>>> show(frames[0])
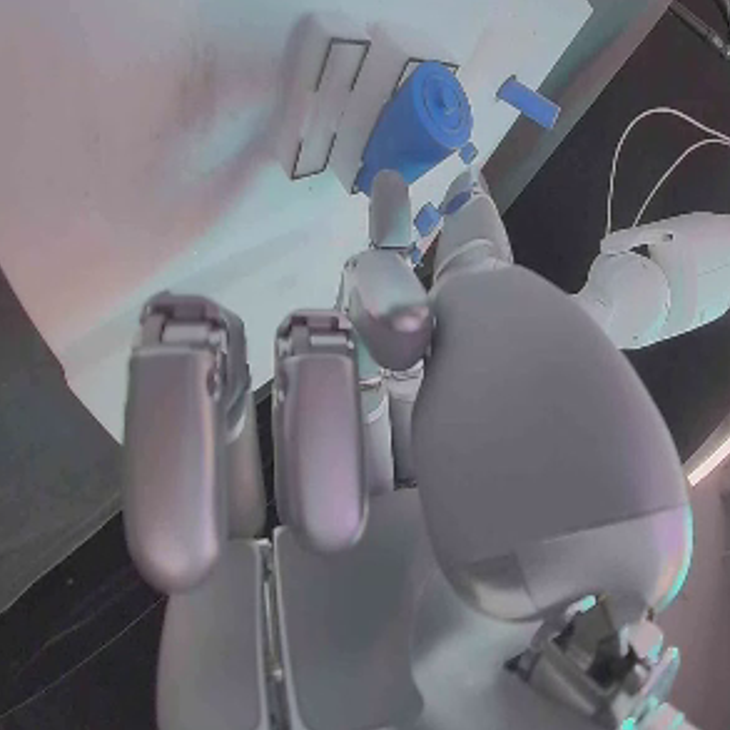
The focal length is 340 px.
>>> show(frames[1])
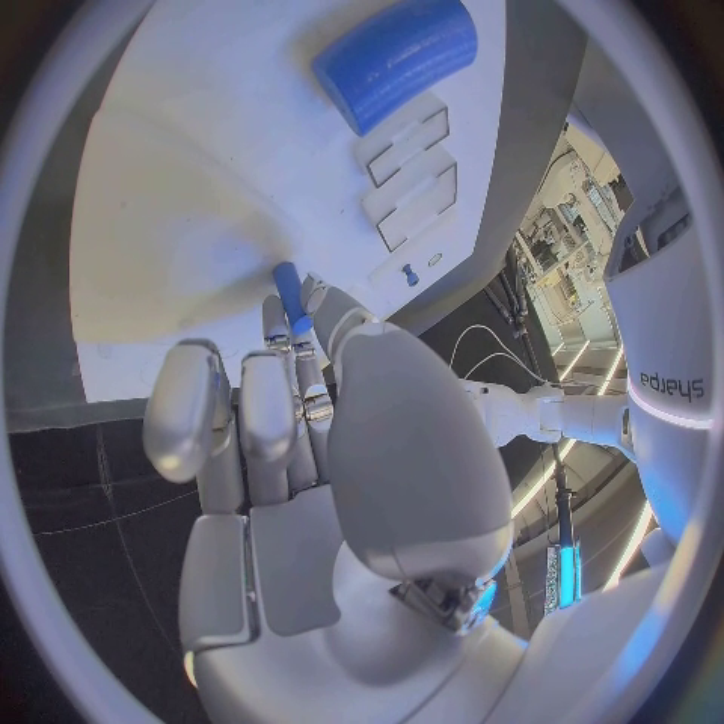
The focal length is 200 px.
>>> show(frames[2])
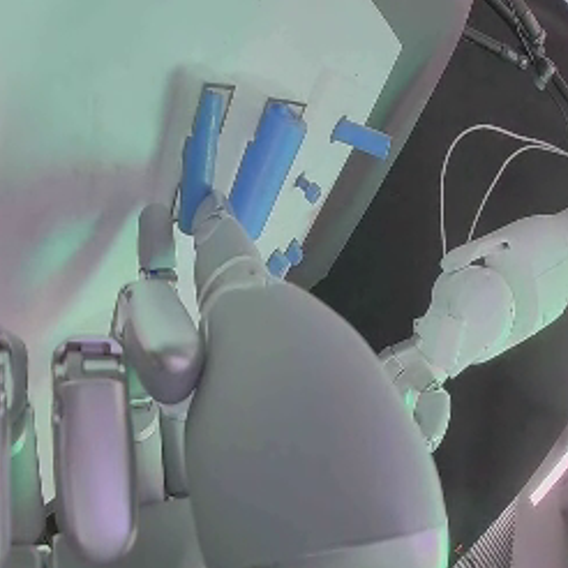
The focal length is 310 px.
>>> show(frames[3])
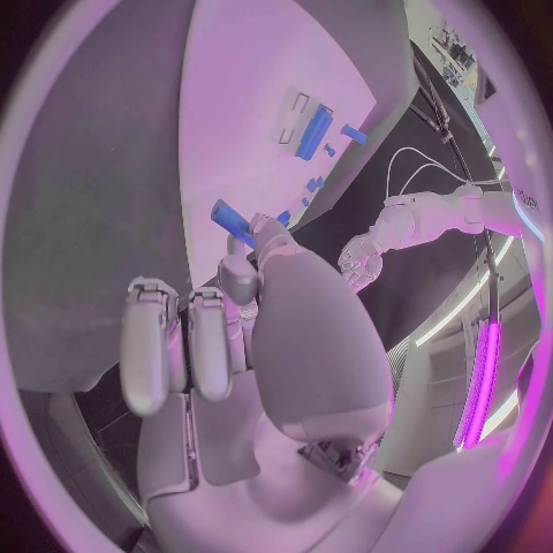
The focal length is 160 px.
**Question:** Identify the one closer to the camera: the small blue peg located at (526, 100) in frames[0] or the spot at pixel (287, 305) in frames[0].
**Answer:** the small blue peg located at (526, 100) in frames[0]

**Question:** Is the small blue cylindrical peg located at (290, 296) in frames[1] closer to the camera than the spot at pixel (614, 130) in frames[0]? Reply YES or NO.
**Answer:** YES

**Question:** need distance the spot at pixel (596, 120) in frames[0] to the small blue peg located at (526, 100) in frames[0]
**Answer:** 0.486 m

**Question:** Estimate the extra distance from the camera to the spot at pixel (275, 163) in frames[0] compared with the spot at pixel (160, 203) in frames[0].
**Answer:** 0.025 m

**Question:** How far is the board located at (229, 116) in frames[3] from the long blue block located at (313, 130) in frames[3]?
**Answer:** 0.108 m

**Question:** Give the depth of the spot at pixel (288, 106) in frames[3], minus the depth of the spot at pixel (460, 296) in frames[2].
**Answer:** -0.207 m

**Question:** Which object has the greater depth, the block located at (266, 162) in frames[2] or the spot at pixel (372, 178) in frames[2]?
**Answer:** the spot at pixel (372, 178) in frames[2]

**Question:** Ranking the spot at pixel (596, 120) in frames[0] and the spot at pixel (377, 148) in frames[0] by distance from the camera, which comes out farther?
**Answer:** the spot at pixel (596, 120) in frames[0]

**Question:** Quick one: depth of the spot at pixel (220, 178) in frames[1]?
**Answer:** 0.070 m

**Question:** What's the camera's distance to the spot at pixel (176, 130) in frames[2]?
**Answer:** 0.120 m

